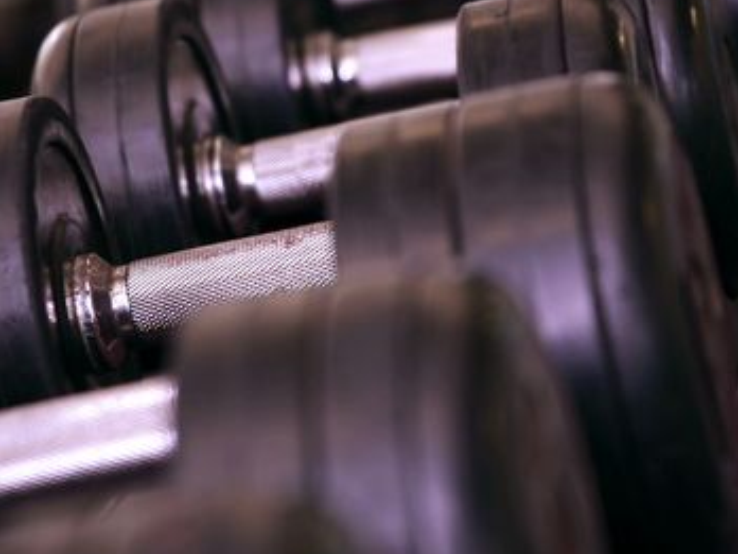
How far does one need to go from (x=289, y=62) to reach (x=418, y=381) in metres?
0.69

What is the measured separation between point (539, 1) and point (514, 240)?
23cm

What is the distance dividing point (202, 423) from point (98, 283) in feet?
1.25

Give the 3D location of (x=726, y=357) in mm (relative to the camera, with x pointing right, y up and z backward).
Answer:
(134, -30, -965)

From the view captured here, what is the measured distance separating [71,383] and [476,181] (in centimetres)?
30

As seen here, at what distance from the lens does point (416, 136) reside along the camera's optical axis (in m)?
0.87

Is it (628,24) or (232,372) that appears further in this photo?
(628,24)

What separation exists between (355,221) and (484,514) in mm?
189

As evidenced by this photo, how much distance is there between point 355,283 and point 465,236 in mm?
112

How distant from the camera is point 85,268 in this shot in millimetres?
1079

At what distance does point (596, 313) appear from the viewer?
84 cm

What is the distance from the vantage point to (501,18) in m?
1.04

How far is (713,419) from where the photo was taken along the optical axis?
893 mm

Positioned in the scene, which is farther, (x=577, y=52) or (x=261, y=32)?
(x=261, y=32)

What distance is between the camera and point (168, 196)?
3.85 ft

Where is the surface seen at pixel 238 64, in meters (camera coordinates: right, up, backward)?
(-0.07, 0.11, -1.35)

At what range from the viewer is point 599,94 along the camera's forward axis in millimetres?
862

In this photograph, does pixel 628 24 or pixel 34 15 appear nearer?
pixel 628 24

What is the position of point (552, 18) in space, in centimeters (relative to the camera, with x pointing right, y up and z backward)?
(7, 10, -102)

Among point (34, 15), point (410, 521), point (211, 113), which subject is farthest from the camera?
point (34, 15)

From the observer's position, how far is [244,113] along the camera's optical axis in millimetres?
1360

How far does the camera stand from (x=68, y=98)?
118 cm

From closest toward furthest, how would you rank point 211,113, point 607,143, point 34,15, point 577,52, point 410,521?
point 410,521 → point 607,143 → point 577,52 → point 211,113 → point 34,15
